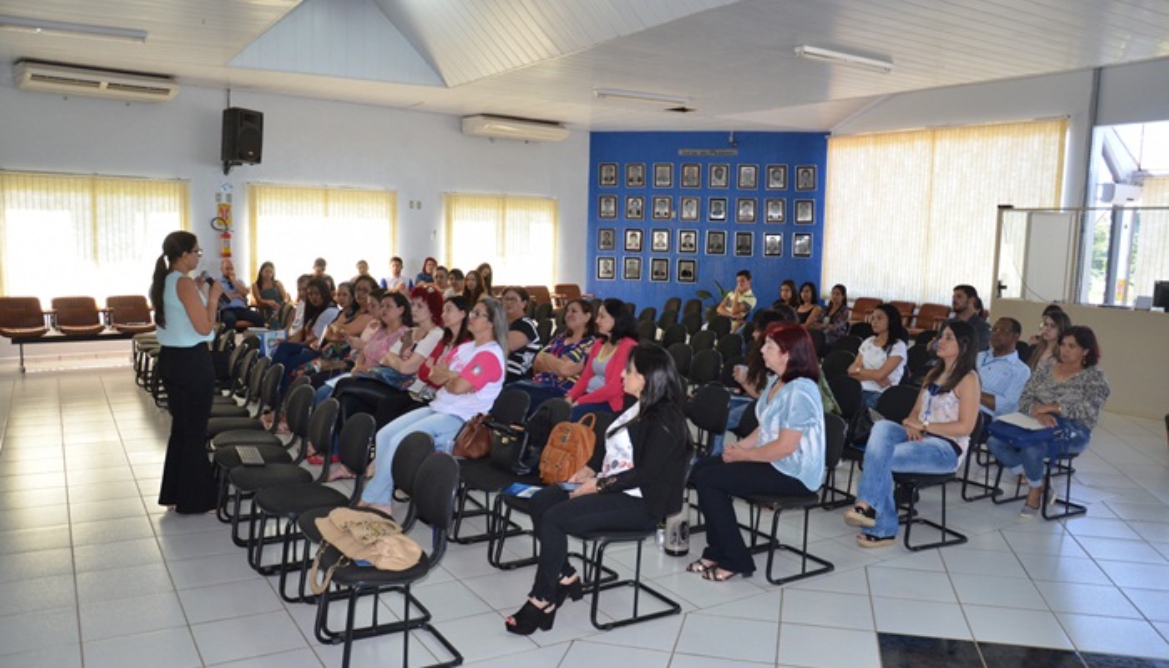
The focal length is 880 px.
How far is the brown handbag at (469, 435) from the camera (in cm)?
498.0
